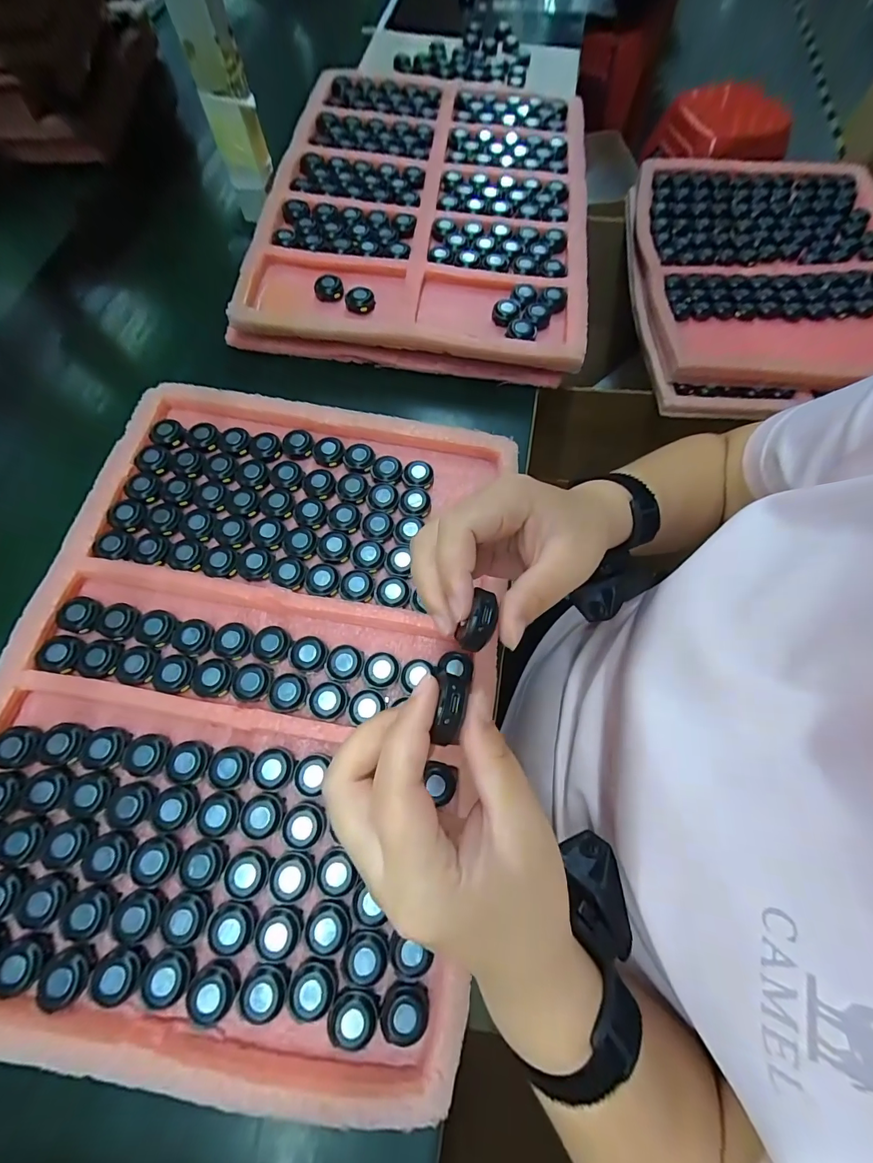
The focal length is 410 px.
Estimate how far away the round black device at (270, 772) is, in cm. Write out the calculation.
Edges: (272, 748), (272, 790)
Actual size ≈ 3.1 cm
Size in the image = 790 − 748 = 42 px
Depth = focal length × actual size / size in the image = 410 × 3.1 / 42 = 30.3 cm
